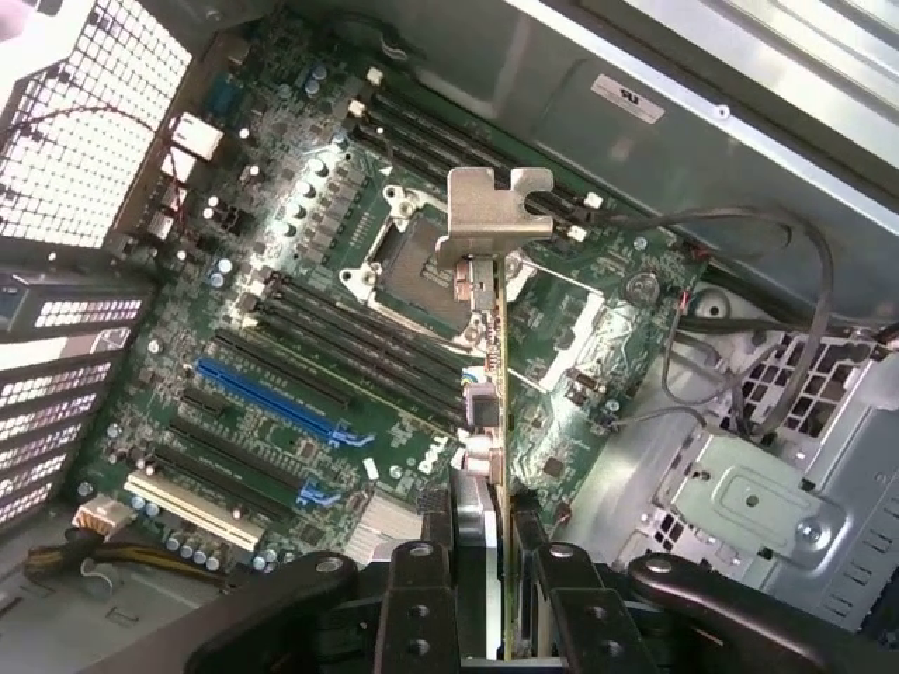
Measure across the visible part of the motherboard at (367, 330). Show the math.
Real span ≈ 30.8 cm
Edges: (241, 562), (483, 121)
Span in pixels = √((483 - 241)² + (562 - 121)²) = 503 px
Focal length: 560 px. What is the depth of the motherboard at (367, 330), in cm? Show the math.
Distance from the camera = focal length · real span / span in pixels = 560 · 30.8 / 503 = 34.3 cm
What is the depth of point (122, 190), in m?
0.283
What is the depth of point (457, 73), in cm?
28.9
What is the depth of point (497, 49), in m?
0.240
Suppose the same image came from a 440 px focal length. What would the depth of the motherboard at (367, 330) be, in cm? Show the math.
Distance from the camera = focal length · real span / span in pixels = 440 · 30.8 / 503 = 26.9 cm
